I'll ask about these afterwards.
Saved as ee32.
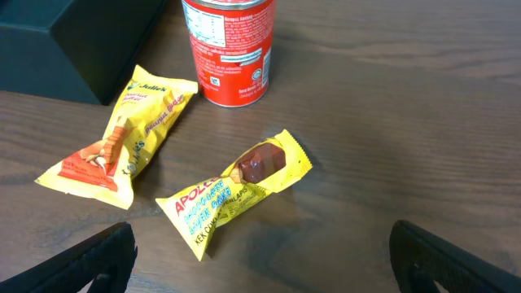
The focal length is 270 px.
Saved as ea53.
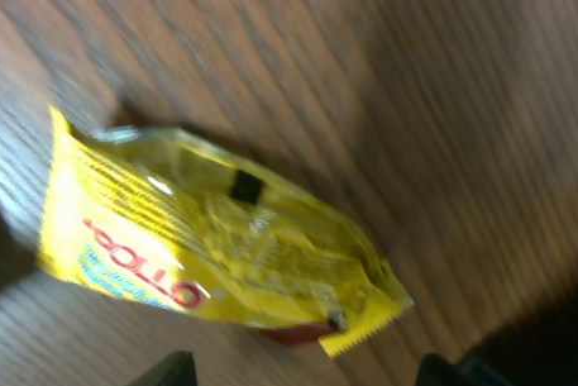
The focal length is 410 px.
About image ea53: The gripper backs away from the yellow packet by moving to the right.
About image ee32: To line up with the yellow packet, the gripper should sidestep left.
